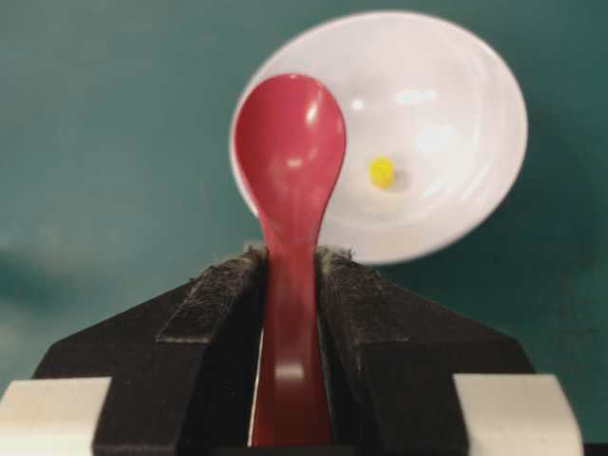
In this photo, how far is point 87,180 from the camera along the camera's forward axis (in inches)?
16.68

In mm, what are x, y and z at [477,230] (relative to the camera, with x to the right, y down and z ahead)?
(103, -4, 359)

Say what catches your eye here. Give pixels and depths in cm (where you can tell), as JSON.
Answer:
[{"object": "bowl", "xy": [446, 133], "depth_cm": 36.2}, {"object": "spoon", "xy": [290, 153]}, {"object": "block", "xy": [382, 171], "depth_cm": 35.1}]

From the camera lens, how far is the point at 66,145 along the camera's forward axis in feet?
1.44

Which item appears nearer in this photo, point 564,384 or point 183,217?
point 564,384

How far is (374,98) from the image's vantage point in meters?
0.38

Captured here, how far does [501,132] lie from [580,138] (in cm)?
7.7

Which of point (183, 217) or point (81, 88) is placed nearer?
point (183, 217)

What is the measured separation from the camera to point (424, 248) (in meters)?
0.29

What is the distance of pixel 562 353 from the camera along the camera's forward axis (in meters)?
0.32

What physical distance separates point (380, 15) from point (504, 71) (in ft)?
0.26

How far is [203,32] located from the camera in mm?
463

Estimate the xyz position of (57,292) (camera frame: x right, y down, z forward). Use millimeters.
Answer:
(-155, 35, 393)

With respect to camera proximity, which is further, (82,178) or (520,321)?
(82,178)

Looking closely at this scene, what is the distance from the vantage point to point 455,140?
14.08 inches

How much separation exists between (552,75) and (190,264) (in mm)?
259

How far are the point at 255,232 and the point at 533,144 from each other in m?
0.18

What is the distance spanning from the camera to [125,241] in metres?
0.40
